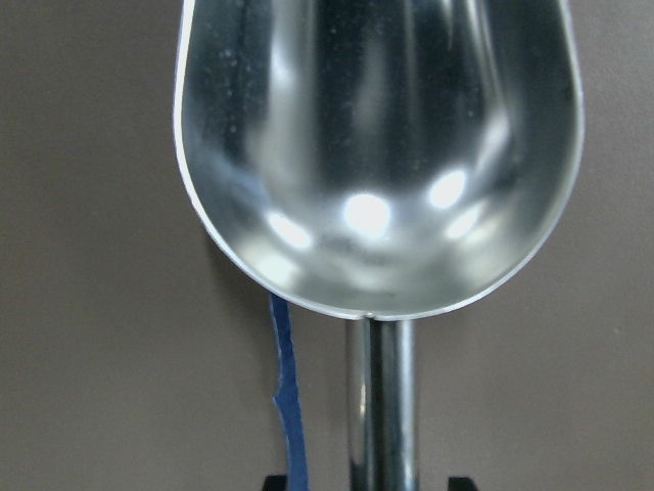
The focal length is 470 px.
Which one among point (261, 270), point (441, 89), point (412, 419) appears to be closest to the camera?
point (261, 270)

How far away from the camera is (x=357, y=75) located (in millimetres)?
145

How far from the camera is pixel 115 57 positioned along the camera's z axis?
148 millimetres

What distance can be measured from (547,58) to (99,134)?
0.138m

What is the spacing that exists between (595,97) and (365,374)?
4.60 inches

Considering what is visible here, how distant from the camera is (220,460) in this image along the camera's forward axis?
0.177 m

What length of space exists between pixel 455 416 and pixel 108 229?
0.462ft

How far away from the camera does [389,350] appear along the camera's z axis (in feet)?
0.434

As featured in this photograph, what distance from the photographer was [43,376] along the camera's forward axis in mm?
168

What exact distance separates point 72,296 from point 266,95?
9.6cm

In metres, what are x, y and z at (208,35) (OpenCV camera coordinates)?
(-0.034, -0.059, 0.133)

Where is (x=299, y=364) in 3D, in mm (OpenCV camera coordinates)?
(-10, 44, 171)

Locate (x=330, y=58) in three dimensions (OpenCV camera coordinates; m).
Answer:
(0.001, -0.056, 0.143)

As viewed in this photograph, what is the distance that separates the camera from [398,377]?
136 millimetres

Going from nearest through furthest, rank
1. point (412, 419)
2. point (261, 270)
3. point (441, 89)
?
point (261, 270) < point (441, 89) < point (412, 419)

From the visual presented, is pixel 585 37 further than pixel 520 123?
Yes

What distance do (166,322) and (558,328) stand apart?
140 mm

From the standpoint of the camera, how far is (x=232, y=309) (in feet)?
0.543

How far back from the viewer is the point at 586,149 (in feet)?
0.519

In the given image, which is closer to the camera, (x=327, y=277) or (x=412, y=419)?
(x=327, y=277)

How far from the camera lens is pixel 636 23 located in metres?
0.150

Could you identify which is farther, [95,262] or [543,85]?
[95,262]

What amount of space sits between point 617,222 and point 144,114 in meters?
0.163
